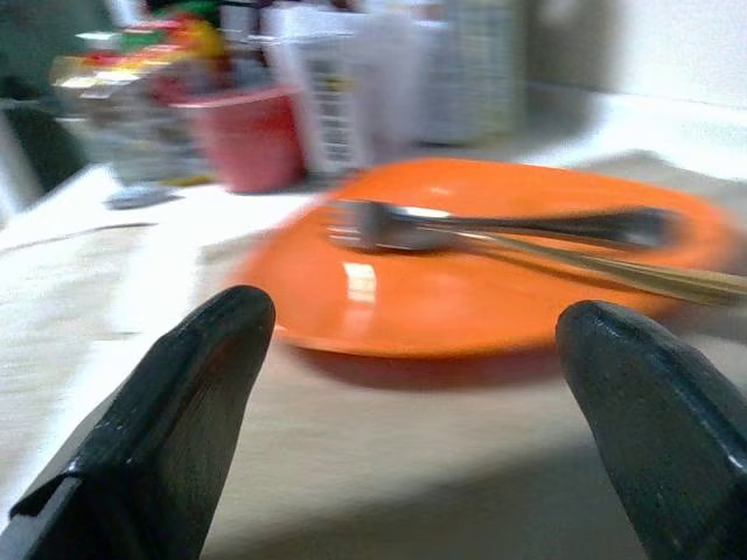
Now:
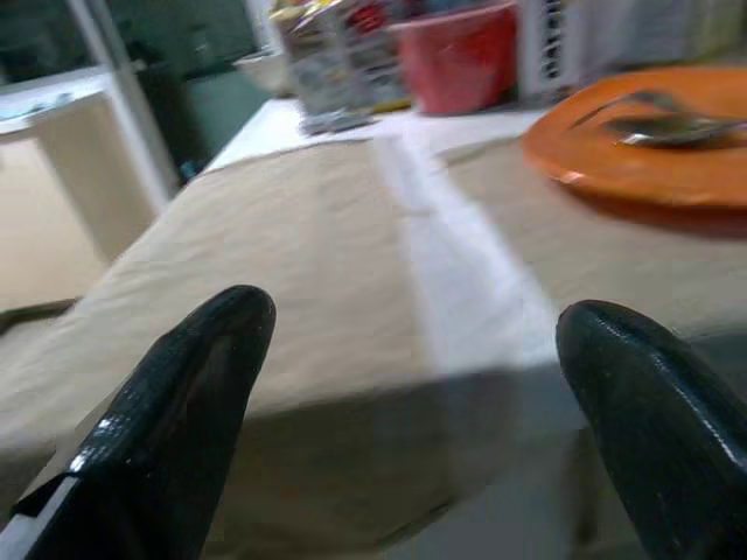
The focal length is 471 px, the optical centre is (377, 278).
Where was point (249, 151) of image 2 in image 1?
[33, 233]
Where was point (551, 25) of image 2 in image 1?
[331, 113]
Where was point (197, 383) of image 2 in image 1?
on the gripper
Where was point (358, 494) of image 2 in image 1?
out of view
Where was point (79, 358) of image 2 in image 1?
out of view
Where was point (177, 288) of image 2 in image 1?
out of view
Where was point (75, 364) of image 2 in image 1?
out of view
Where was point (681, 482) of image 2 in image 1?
on the gripper
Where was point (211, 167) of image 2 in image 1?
out of view
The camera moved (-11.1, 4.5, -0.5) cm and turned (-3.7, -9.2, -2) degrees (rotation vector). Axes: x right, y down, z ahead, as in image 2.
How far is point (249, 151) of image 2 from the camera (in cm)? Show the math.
In image 1: (33, 233)
Lens distortion: small
Without the rotation = (33, 233) rotated by (3.7, 9.2, 2) degrees = (137, 198)
Shift in x = 137 - 249 = -112 px
Pixels from centre = 137 - 377 = -240 px
Depth = (focal length × move right - pixels from centre × move ahead) / shift = (471 × (-11.1) - (-240) × (-0.5)) / (-112) = (-5228.1 - 120) / (-112) = -5348.1 / (-112) = 47.8 cm
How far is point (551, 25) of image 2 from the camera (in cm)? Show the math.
In image 1: (331, 113)
Lens distortion: small
Without the rotation = (331, 113) rotated by (3.7, 9.2, 2) degrees = (413, 78)
Shift in x = 413 - 551 = -138 px
Pixels from centre = 413 - 377 = 36 px
Depth = (focal length × move right - pixels from centre × move ahead) / shift = (471 × (-11.1) - 36 × (-0.5)) / (-138) = (-5228.1 - (-18)) / (-138) = -5210.1 / (-138) = 37.8 cm
